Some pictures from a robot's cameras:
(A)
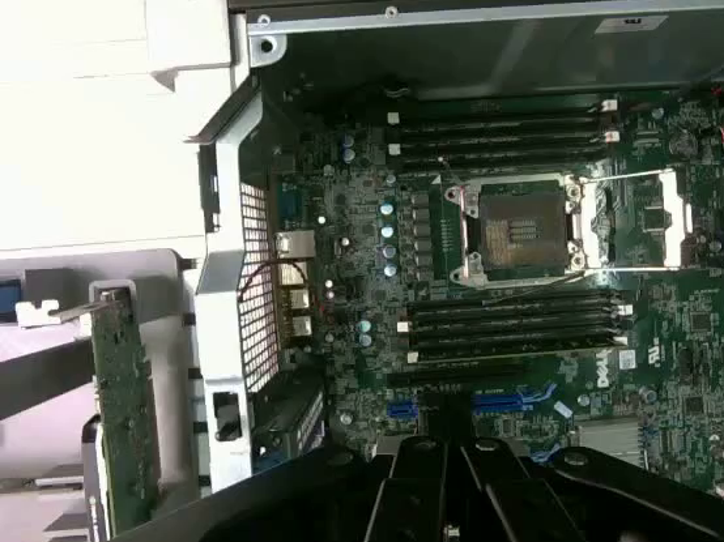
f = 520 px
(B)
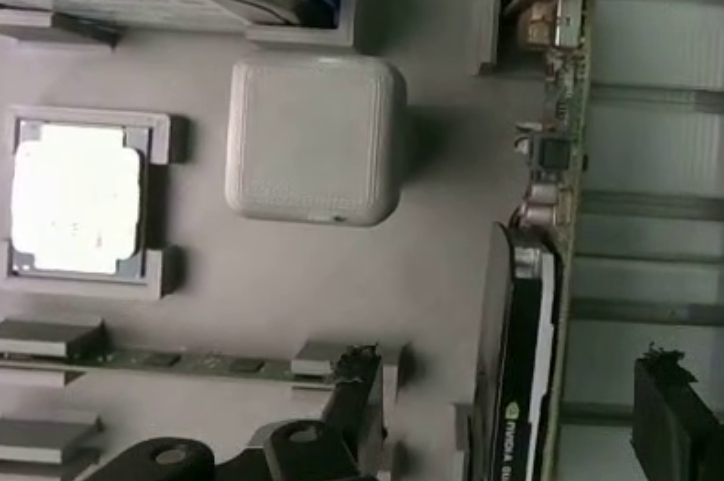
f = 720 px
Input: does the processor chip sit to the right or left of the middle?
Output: Left.
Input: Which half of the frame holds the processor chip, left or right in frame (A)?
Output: Right.
